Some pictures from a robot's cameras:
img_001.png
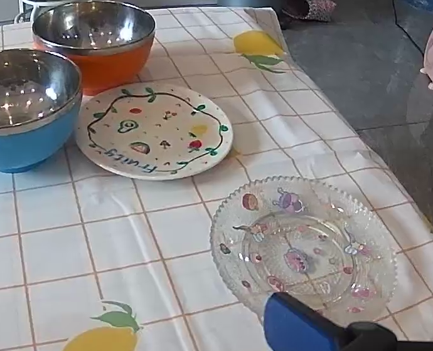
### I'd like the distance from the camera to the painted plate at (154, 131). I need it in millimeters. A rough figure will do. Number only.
438

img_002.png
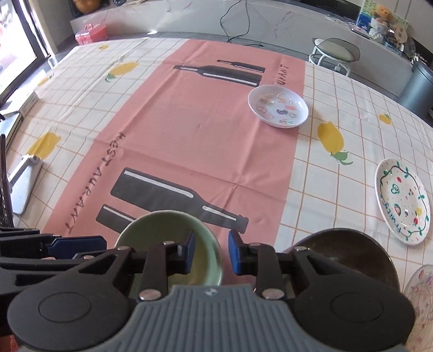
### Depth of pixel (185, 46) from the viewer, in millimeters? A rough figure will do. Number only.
439

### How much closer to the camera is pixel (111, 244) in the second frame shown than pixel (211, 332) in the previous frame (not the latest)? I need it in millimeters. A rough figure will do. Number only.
81

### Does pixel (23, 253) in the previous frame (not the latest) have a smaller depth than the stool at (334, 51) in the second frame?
yes

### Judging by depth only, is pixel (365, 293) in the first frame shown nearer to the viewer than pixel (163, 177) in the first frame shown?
yes

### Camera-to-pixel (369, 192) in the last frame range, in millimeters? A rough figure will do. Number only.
245

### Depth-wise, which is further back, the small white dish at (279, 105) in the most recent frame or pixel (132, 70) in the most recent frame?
pixel (132, 70) in the most recent frame

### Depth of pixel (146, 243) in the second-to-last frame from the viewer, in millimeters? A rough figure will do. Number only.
348

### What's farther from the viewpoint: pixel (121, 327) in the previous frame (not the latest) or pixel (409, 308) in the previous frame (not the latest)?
pixel (409, 308) in the previous frame (not the latest)

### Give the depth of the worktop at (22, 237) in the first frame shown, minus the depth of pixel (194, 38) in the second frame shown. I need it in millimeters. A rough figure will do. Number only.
-971

